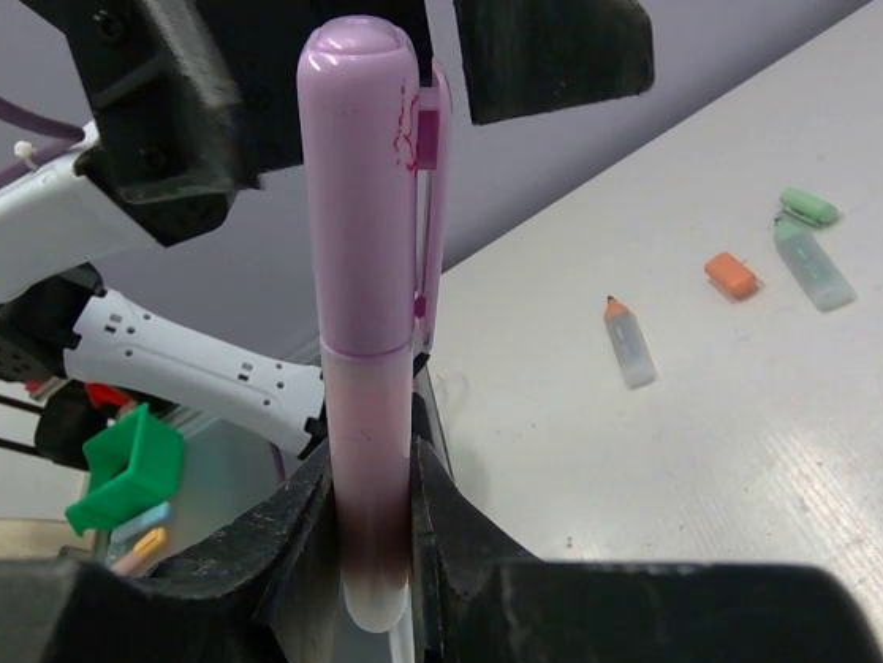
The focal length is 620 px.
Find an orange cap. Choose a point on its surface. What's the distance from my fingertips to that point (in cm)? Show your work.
Where the fingertips would meet: at (375, 454), depth ≈ 14.9 cm
Orange cap: at (731, 276), depth ≈ 51.2 cm
Forward = object depth − fingertip depth = 51.2 − 14.9 = 36.3 cm
Right of the fingertips ≈ 28.2 cm
Down from the fingertips ≈ -10.2 cm
Straight-line distance = √(forward² + right² + down²) = √(36.3² + 28.2² + (-10.2)²) = 47.1 cm
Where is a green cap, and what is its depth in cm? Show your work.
Location: (809, 206)
Edge pixels: (781, 194), (835, 221)
Apparent size = √((835 − 781)² + (221 − 194)²) = 60 px
True size ≈ 4.7 cm
Distance = focal length × true size / apparent size = 620 × 4.7 / 60 = 48.6 cm
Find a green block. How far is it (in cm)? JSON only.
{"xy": [130, 472], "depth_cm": 79.4}
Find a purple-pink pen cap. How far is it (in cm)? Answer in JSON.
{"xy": [363, 190], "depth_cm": 8.4}
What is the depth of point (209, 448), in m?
0.86
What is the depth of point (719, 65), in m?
0.66
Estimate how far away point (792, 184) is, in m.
0.54
